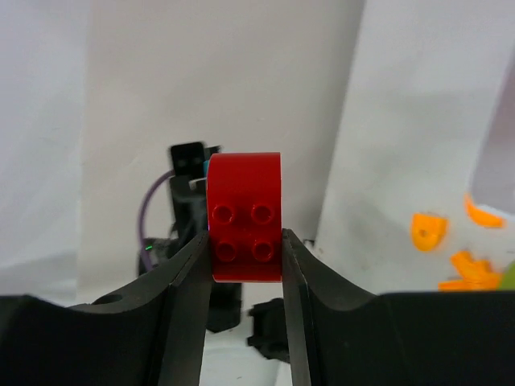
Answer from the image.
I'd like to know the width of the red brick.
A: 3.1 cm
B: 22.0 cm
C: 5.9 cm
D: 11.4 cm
A: 3.1 cm
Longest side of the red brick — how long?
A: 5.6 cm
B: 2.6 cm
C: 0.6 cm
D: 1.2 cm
A: 5.6 cm
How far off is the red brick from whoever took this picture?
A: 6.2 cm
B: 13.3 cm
B: 13.3 cm
